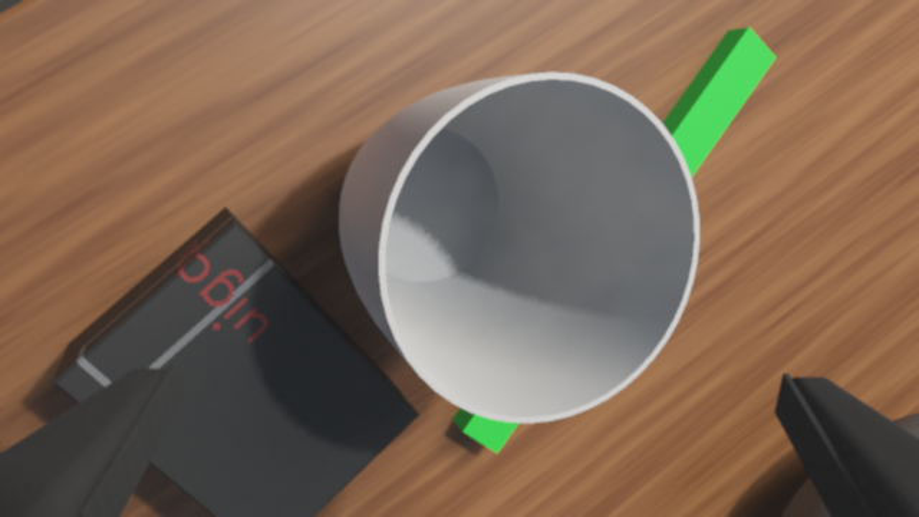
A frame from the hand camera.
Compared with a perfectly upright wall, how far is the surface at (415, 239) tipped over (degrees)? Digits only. 90
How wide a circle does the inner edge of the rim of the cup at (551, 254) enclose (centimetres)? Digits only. 7.2
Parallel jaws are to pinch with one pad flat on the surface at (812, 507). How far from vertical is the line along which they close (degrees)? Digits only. 75
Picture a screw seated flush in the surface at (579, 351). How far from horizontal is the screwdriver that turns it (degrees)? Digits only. 2
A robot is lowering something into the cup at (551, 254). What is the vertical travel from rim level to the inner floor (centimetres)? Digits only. 8.5
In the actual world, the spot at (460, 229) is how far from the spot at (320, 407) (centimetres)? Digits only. 7.1
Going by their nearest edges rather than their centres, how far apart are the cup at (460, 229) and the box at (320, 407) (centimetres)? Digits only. 1.2
